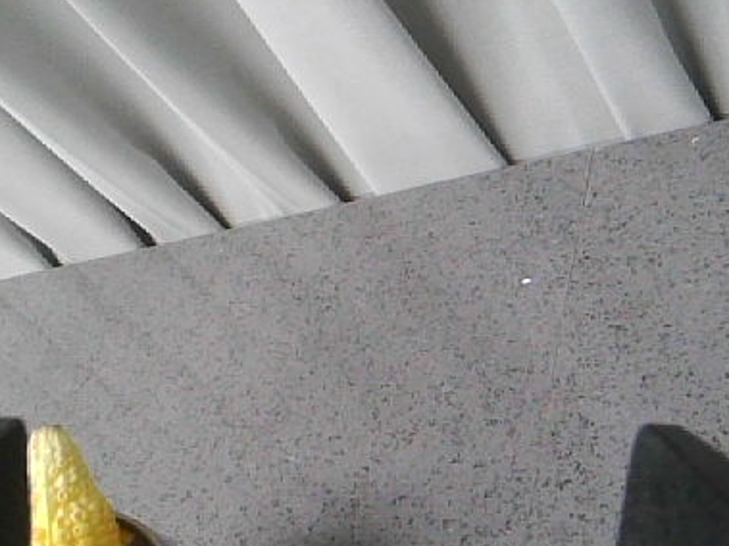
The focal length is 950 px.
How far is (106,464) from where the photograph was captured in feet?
2.123

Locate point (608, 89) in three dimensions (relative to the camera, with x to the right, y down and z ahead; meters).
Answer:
(0.137, -0.103, 0.539)

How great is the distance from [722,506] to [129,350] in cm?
65.9

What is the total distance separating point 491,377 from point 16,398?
0.440 metres

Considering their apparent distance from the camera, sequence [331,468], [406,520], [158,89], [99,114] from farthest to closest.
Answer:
[99,114], [158,89], [331,468], [406,520]

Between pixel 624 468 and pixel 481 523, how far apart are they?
71 mm

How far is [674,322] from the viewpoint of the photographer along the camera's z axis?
46.7 centimetres

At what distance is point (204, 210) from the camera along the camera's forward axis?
74.9 centimetres

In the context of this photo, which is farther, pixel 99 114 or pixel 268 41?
pixel 99 114

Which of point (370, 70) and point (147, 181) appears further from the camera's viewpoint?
point (147, 181)

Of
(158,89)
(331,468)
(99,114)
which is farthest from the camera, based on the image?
(99,114)

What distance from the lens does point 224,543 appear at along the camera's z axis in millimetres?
539

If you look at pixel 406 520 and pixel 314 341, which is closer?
pixel 406 520

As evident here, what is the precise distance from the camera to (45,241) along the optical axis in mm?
849

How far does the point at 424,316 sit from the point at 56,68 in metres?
0.313

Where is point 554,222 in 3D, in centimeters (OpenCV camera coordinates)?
(11.0, -3.0, 55.5)

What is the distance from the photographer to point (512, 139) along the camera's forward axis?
59.1 cm

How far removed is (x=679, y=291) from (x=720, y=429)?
8.2cm

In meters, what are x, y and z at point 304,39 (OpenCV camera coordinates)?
(-0.035, -0.139, 0.561)

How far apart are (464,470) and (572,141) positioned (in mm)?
219

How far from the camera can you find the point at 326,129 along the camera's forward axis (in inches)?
25.28

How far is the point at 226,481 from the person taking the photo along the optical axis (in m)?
0.570

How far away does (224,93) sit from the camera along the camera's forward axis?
2.010 feet
